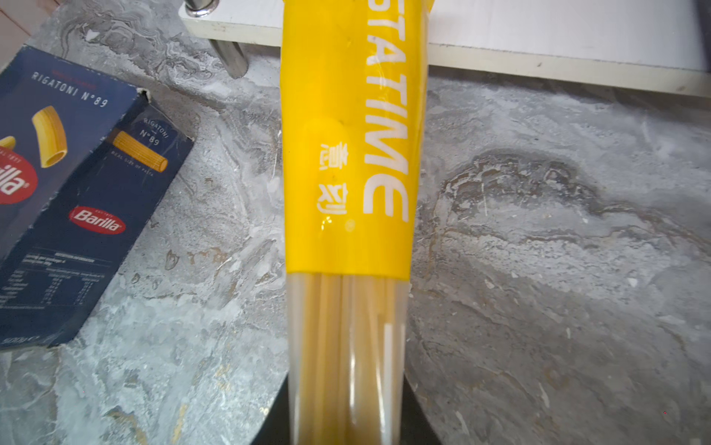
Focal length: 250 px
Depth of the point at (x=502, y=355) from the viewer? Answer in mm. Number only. 168
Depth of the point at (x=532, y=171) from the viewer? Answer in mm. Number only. 204
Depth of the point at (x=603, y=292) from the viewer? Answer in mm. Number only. 172
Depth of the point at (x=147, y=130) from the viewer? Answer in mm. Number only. 209
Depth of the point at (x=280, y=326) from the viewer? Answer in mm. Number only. 190
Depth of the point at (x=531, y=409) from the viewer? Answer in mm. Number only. 157
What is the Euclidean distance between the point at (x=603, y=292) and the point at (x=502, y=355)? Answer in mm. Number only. 83
